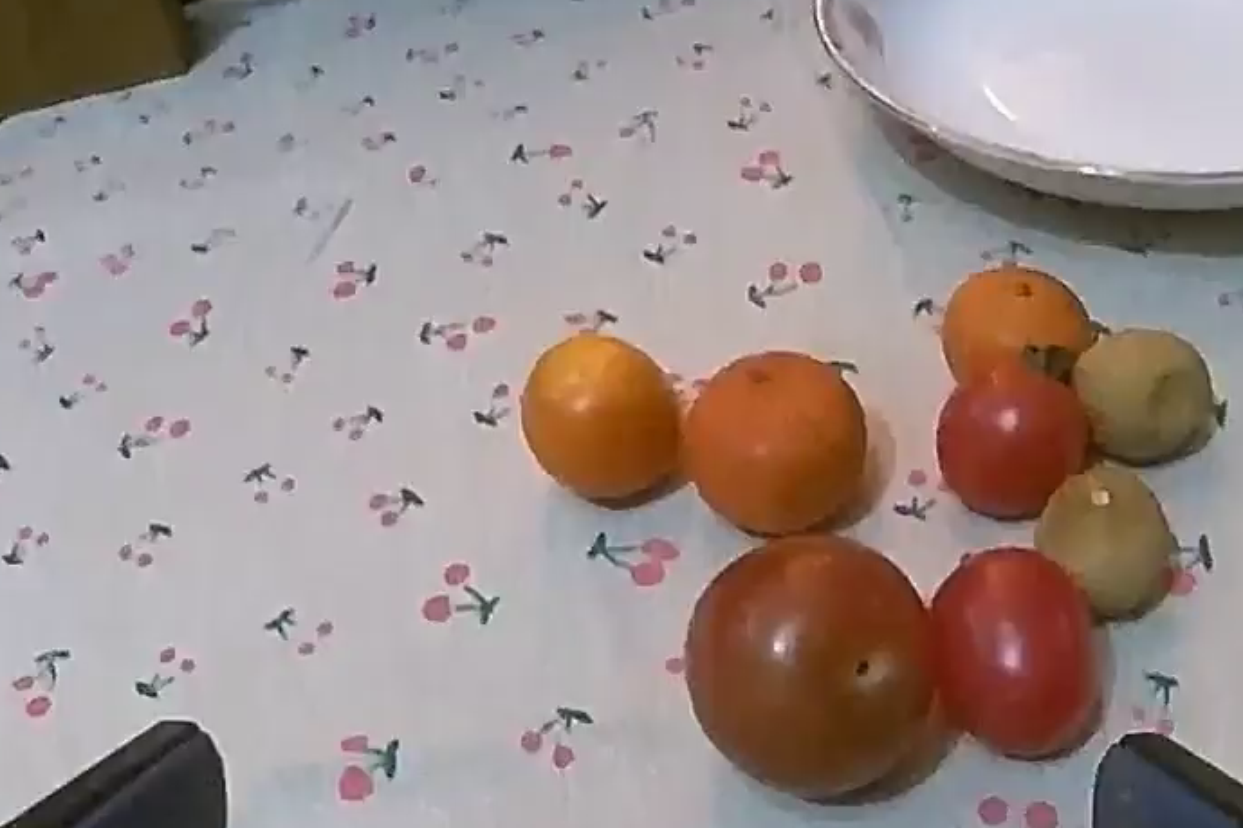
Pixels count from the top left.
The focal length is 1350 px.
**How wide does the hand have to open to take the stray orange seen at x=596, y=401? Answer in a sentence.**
For the stray orange seen at x=596, y=401, the width is 31 mm.

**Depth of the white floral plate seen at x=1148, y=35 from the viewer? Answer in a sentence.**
From where the picture was taken, the white floral plate seen at x=1148, y=35 is about 358 mm away.

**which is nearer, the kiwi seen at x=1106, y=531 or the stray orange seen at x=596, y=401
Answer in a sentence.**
Depth-wise, of the kiwi seen at x=1106, y=531 and the stray orange seen at x=596, y=401, the nearer is the kiwi.

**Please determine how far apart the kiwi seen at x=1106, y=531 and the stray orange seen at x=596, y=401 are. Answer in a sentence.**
The distance of the kiwi seen at x=1106, y=531 from the stray orange seen at x=596, y=401 is about 99 mm.

